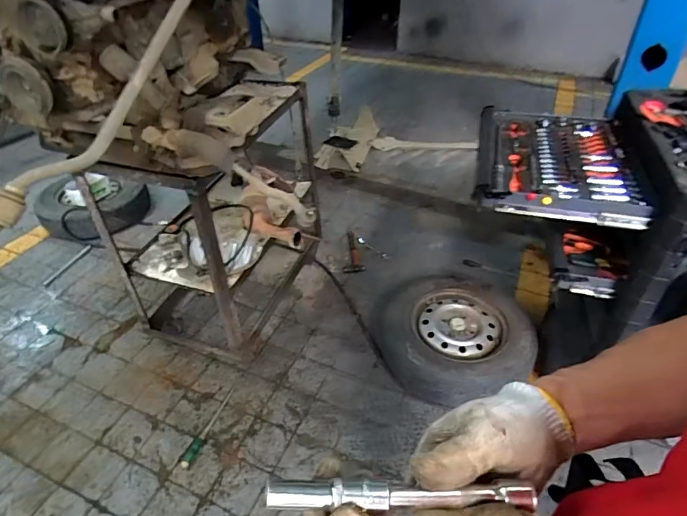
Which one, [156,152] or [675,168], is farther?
[156,152]

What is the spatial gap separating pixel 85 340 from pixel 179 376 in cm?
52.8

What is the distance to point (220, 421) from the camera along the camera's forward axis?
1.638 metres

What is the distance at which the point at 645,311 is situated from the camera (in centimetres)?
114.0

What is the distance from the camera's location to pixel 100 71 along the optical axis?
113.2cm

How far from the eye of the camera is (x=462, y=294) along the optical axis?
188.0 centimetres

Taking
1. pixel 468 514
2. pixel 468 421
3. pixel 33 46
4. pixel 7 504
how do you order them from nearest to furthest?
pixel 468 514 < pixel 468 421 < pixel 33 46 < pixel 7 504

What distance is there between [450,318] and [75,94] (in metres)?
1.450

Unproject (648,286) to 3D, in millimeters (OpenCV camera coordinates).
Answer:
(751, 71, 1097)

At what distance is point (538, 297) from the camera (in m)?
2.078

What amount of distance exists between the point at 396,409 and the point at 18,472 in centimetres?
130.8

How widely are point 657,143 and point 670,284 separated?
371 millimetres

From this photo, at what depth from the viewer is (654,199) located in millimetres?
1068

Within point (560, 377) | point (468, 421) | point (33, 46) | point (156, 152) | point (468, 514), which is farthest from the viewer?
point (156, 152)

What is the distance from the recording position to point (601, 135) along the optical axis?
139.0 cm

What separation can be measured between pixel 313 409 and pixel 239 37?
1.410 meters

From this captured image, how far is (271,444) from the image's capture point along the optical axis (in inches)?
61.16

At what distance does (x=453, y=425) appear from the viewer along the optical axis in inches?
13.52

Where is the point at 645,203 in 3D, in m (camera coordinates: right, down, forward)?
(0.731, -0.133, 1.080)

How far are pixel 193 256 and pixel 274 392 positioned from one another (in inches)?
23.81

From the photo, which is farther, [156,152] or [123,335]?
[123,335]

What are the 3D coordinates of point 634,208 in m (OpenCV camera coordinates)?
(0.703, -0.119, 1.078)

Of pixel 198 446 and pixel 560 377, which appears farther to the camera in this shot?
pixel 198 446
